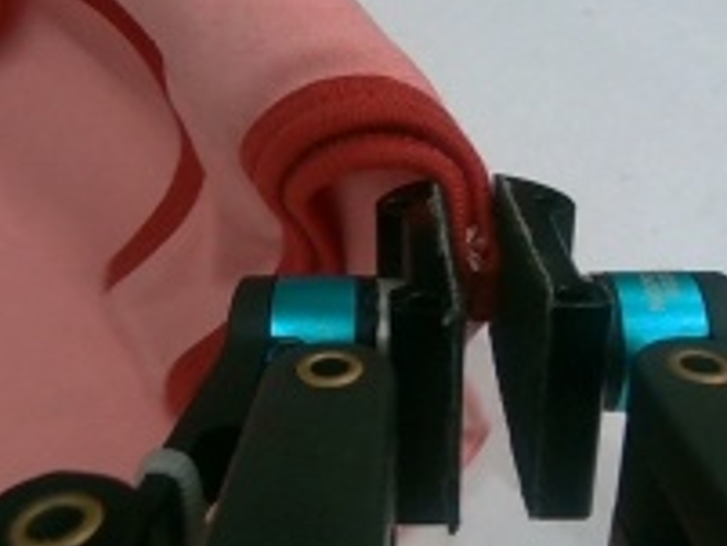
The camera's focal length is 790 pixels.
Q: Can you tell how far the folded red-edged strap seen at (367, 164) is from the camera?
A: Roughly 12.2 cm.
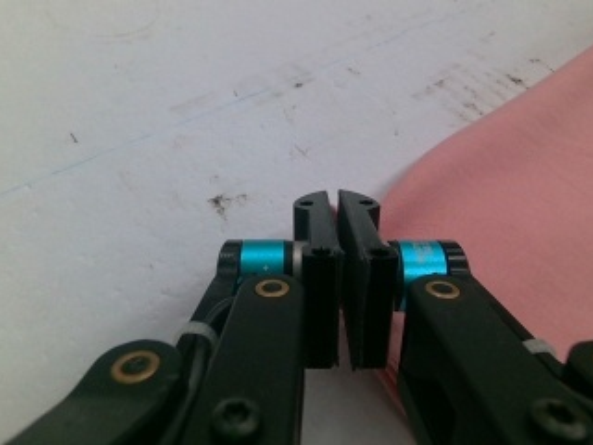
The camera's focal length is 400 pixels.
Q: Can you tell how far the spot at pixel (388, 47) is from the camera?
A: Roughly 21.7 cm.
